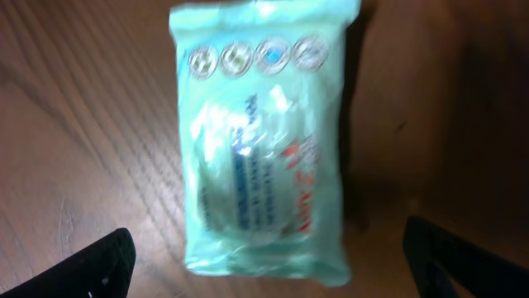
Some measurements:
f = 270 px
If I want the fingers aimed exactly at the packet located at (x=260, y=141), how do I shift them without going forward?
A. 0.1cm to the left and 2.8cm down
B. 0.1cm to the left and 2.8cm up
-> B.
Would a 7cm advance of the TCP along its approach vector fall short of the packet located at (x=260, y=141)?
A. No
B. Yes
-> A.
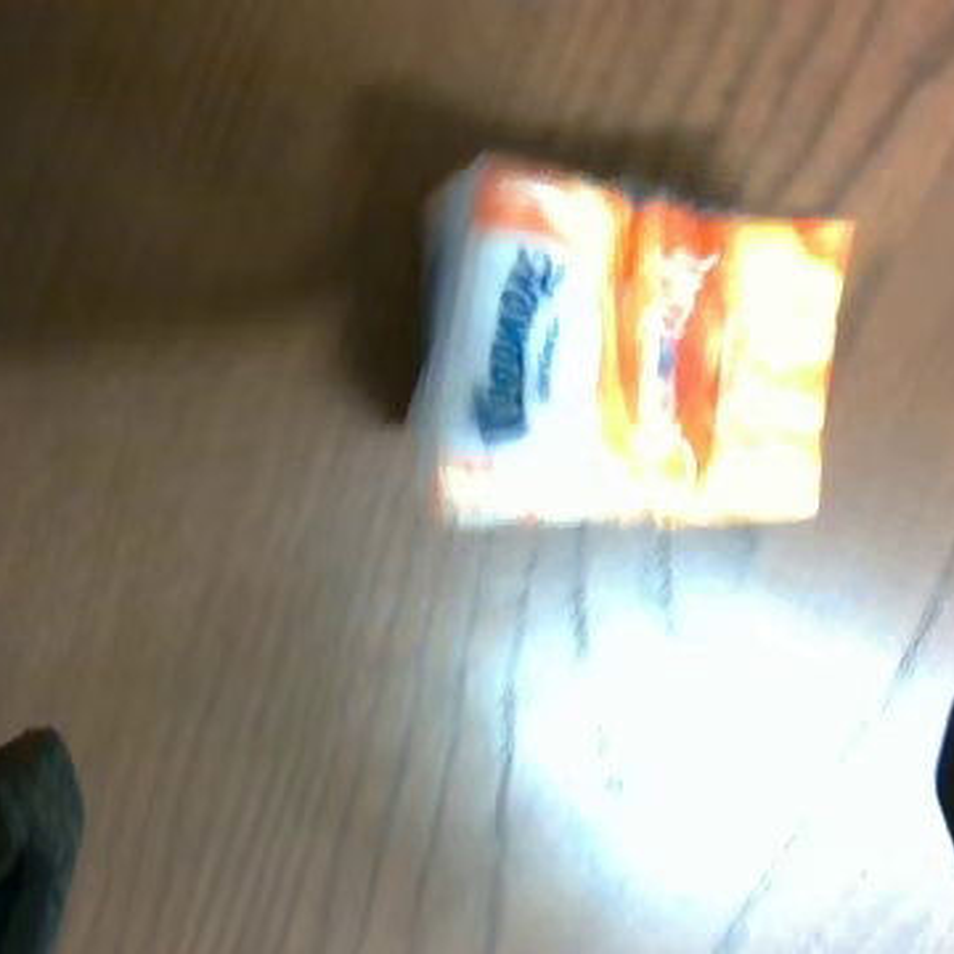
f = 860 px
If I want the fingers aimed exactly at the orange-and-white packet located at (x=634, y=337), how do I shift them without going forward?
A. 2.4cm to the right and 3.2cm down
B. 2.4cm to the left and 3.2cm down
C. 2.4cm to the left and 3.2cm up
D. 2.4cm to the right and 3.2cm up
-> D.
Would a 3.4cm advance of the TCP along its approach vector fall short of the orange-and-white packet located at (x=634, y=337)?
A. No
B. Yes
-> B.
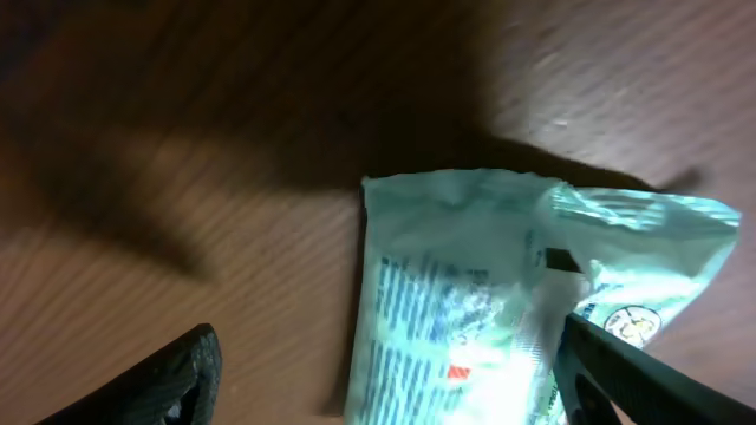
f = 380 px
If I want the fingers aimed exactly at the pale green plastic packet located at (x=474, y=294), how do I shift them without going forward?
A. 2.2cm to the right and 2.0cm up
B. 2.2cm to the left and 2.0cm up
-> A.
